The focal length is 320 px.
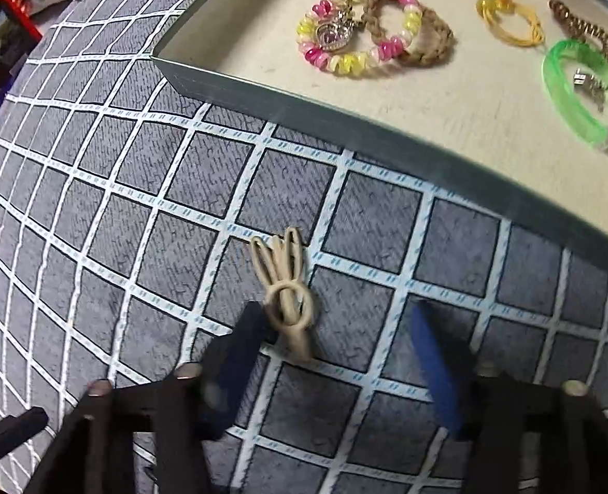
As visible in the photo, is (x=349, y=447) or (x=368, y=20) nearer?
(x=349, y=447)

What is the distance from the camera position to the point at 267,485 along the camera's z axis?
11.4cm

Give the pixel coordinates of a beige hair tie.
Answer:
[287,295]

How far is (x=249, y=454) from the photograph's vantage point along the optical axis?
0.385 ft

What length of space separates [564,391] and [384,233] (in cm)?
8.9

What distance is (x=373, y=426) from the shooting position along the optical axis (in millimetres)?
113

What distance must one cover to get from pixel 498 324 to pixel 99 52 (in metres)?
0.298

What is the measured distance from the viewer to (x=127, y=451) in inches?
2.18

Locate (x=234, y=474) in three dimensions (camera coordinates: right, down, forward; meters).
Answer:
(-0.035, 0.104, 0.117)

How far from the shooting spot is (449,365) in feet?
0.241

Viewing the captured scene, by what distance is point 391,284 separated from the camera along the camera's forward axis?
0.121 m

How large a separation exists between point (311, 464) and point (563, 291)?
13.6 cm

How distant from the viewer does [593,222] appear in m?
0.108

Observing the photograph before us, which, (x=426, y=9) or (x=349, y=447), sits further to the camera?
(x=426, y=9)

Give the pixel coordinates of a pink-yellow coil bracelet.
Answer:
[360, 30]

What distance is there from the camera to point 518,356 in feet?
0.355

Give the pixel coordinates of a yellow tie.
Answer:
(513,17)

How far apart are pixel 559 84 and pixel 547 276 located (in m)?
0.110

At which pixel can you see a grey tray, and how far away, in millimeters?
(348, 141), 121 millimeters

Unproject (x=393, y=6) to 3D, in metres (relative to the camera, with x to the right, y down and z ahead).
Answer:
(0.048, -0.137, 0.139)

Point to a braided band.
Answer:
[440, 43]

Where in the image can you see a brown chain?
[585, 25]

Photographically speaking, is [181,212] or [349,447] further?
[181,212]
